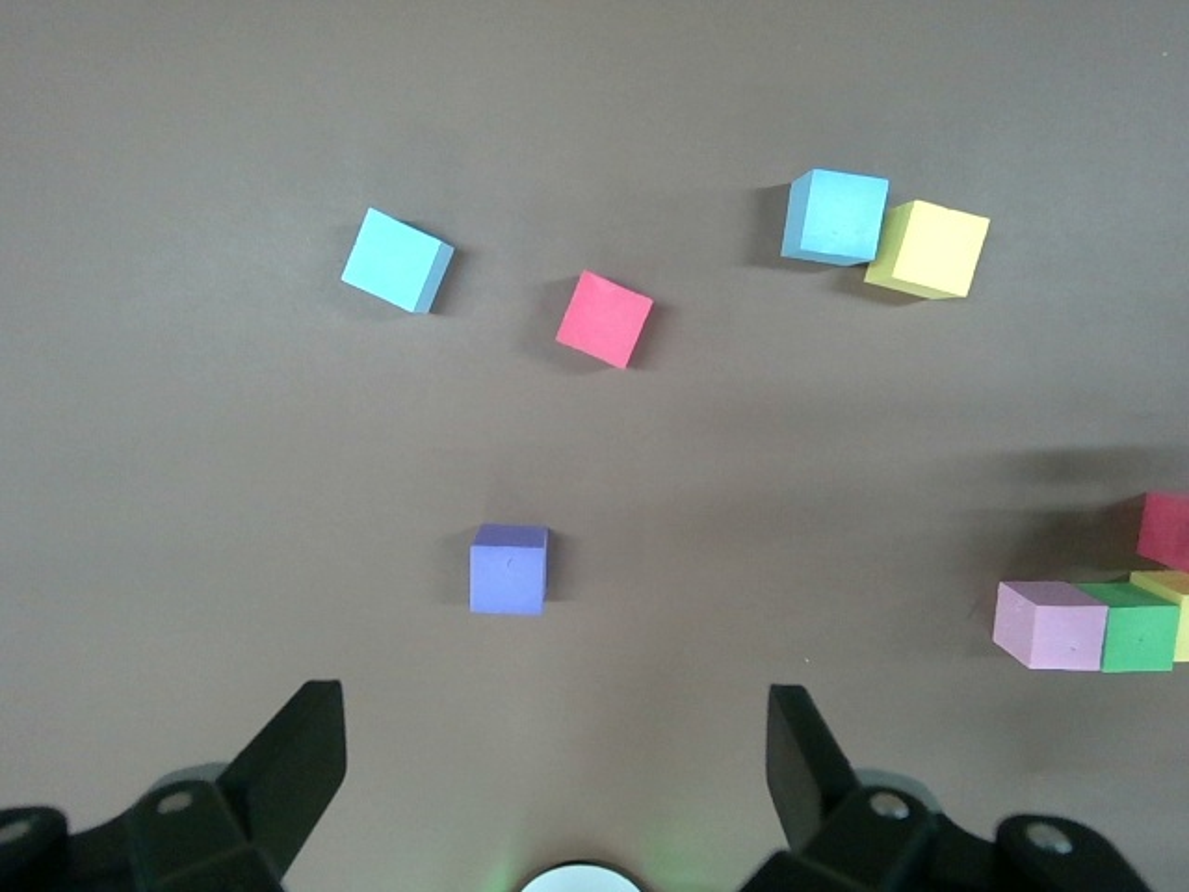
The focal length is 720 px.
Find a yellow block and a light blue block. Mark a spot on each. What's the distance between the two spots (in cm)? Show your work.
Yellow block: pixel (931, 242), depth ≈ 55.3 cm
Light blue block: pixel (398, 264), depth ≈ 55.1 cm
Difference in the image plane ≈ 41.1 cm
Depth difference = 55.3 - 55.1 = 0.2 cm
Straight-line distance = √(difference in the image plane² + depth difference²) = √(41.1² + 0.2²) = 41.1 cm
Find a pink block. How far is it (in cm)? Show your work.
Position in the image: (604, 316)
Opposite edges: (568, 304), (638, 334)
Apparent size = √((638 - 568)² + (334 - 304)²) = 76 px
Physical size ≈ 5.9 cm
Distance = focal length × physical size / apparent size = 720 × 5.9 / 76 = 55.9 cm
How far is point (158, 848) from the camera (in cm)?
9.5
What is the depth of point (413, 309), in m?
0.560
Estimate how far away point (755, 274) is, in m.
0.615
